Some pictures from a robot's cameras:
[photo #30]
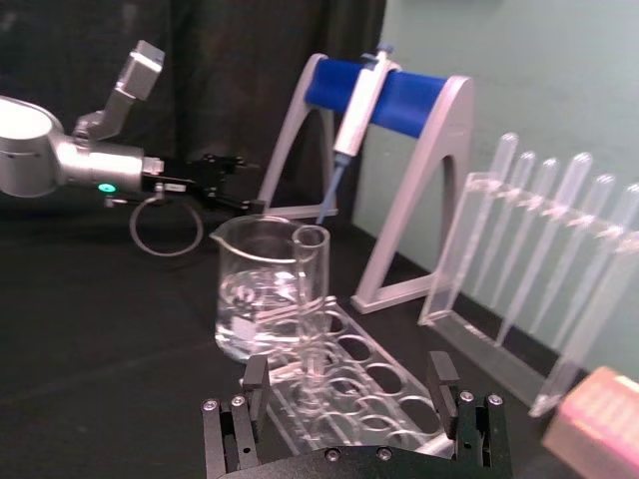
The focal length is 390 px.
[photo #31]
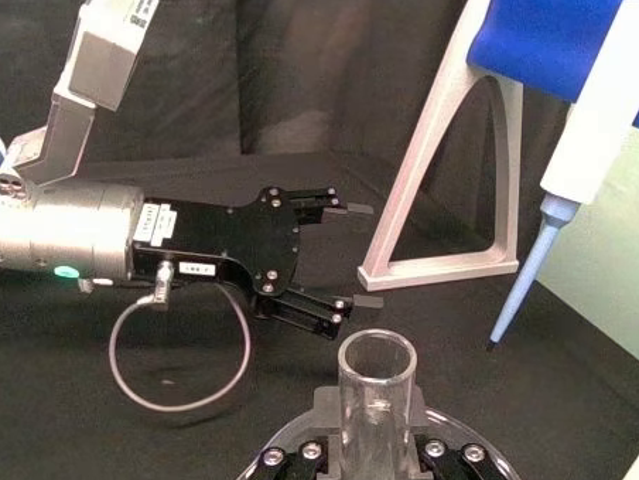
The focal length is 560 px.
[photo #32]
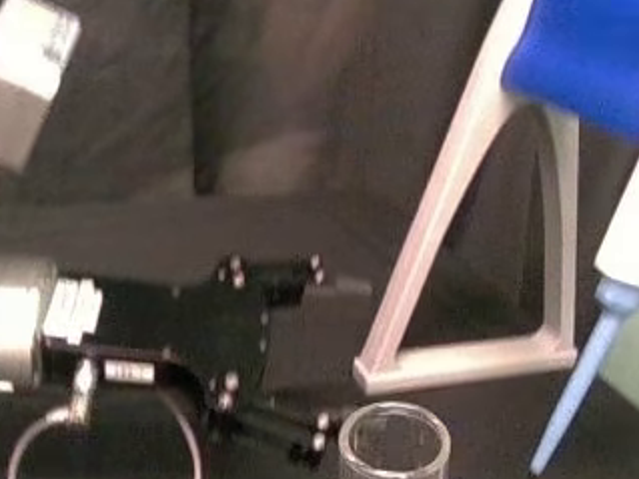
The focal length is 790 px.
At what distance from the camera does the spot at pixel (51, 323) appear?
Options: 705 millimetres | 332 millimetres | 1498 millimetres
332 millimetres

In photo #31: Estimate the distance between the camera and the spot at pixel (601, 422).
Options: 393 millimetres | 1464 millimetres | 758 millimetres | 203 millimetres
393 millimetres

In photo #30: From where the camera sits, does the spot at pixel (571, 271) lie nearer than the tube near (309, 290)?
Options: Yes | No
No

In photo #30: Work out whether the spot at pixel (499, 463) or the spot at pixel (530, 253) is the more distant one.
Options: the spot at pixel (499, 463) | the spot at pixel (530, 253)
the spot at pixel (530, 253)

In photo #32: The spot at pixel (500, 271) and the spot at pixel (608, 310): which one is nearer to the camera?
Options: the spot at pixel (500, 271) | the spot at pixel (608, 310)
the spot at pixel (608, 310)

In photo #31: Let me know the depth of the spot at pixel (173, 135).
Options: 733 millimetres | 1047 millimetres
733 millimetres

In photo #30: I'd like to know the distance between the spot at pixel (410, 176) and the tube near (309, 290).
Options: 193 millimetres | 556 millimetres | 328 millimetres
193 millimetres

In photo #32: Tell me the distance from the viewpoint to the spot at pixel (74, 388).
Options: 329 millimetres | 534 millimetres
329 millimetres

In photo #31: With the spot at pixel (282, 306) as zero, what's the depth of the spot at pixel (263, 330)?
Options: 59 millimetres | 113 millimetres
113 millimetres

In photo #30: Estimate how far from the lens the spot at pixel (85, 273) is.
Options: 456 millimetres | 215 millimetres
456 millimetres

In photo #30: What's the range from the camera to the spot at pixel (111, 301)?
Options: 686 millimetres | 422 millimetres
422 millimetres

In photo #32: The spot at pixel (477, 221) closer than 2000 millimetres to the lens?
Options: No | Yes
Yes

